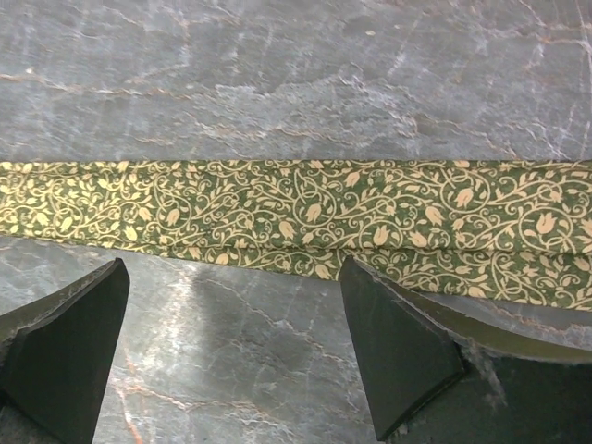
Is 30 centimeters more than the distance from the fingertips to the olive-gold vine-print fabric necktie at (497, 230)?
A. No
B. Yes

B. Yes

